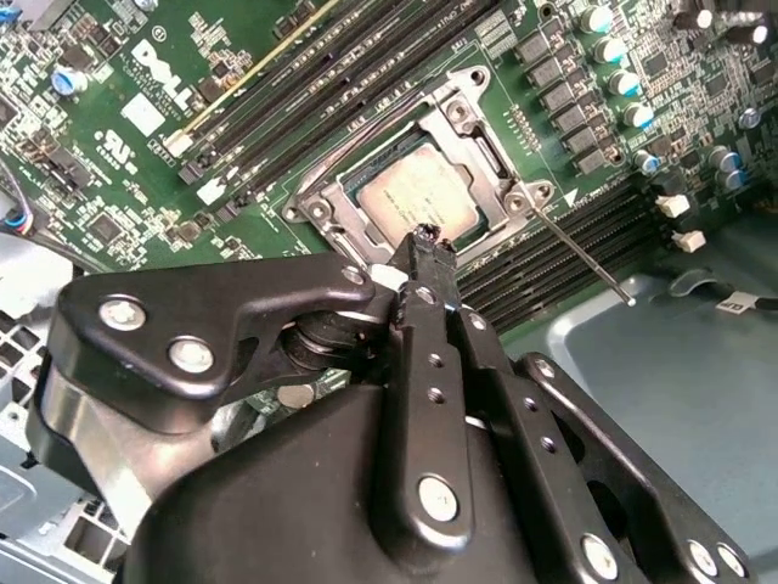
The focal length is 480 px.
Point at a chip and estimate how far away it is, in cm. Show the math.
Pixel: (419, 189)
Edge pixels: (381, 230), (461, 177)
Size in pixels = √((461 − 381)² + (230 − 177)²) = 96 px
Actual size ≈ 4.0 cm
Distance = focal length × actual size ÷ size in pixels = 480 × 4.0 ÷ 96 = 20.0 cm
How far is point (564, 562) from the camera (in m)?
0.063
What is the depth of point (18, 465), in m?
0.175
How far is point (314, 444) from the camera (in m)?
0.071
